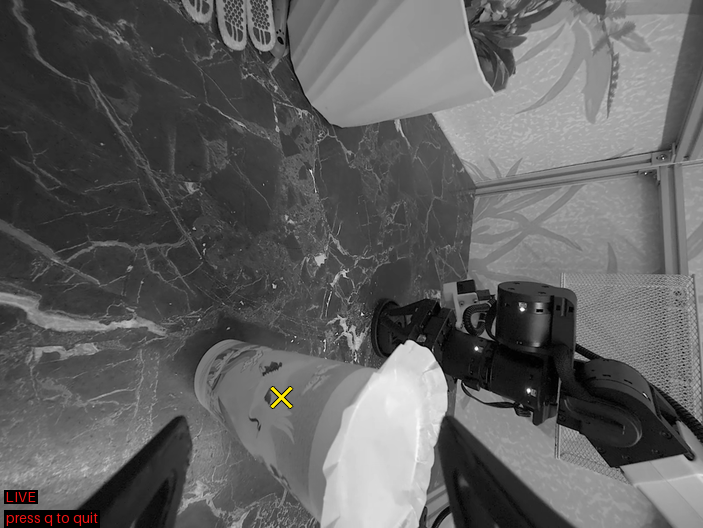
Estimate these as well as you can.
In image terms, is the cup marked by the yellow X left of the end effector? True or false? true
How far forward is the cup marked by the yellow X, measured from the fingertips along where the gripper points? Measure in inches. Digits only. 2.4
